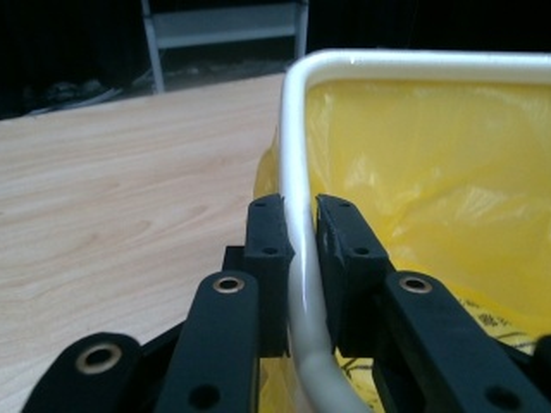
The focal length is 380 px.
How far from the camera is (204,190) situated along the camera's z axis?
34.1 cm

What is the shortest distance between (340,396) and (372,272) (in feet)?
0.083

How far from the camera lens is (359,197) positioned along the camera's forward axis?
19.8 cm

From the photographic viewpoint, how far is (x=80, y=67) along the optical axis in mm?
1833

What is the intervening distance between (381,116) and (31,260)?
10.47 inches

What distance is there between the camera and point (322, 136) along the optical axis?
17.8 centimetres

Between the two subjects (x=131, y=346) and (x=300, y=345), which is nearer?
(x=131, y=346)

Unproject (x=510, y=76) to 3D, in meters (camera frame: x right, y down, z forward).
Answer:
(0.107, -0.059, 0.173)

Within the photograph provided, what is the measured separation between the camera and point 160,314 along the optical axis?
0.245 meters

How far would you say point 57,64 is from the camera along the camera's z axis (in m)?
1.778

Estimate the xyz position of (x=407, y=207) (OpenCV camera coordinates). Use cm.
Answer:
(7.2, 0.1, 20.7)

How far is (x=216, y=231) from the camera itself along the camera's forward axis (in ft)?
0.993

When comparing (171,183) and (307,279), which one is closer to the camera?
(307,279)

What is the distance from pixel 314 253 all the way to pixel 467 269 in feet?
0.552

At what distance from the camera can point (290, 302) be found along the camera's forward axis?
3.45 inches

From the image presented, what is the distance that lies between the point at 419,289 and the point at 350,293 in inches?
0.52

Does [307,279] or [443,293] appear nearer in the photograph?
[443,293]

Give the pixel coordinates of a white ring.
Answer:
(302, 172)
